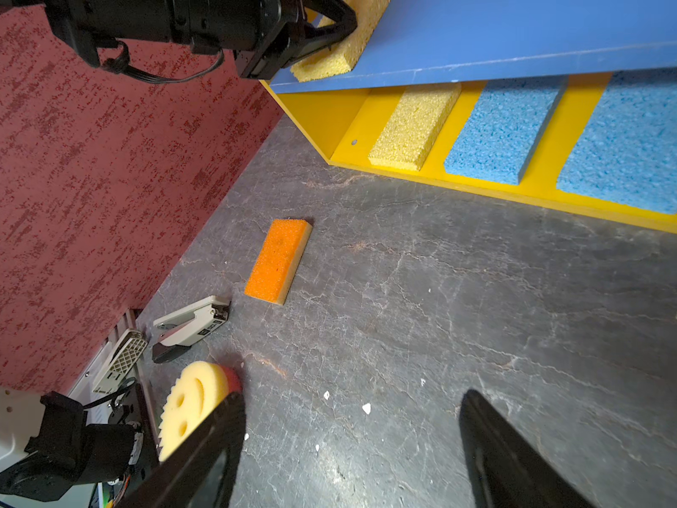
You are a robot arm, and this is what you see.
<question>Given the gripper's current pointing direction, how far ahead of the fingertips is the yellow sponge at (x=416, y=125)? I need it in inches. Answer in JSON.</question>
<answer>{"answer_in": 12.7}</answer>
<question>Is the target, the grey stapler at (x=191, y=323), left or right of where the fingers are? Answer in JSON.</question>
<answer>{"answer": "left"}</answer>
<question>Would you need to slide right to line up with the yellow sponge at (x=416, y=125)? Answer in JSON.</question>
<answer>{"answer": true}</answer>
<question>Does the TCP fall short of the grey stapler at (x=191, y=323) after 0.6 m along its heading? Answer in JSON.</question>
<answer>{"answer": false}</answer>
